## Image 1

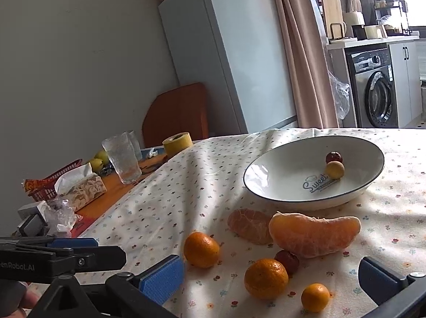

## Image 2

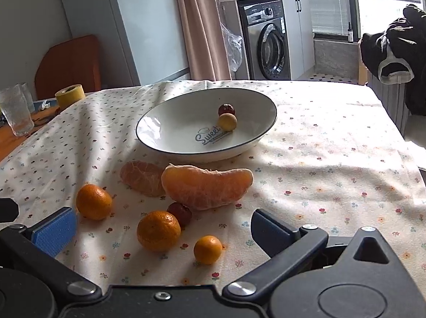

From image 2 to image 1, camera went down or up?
up
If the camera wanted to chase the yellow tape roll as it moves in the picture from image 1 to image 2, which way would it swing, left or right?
left
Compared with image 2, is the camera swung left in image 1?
yes
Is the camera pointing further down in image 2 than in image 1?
yes
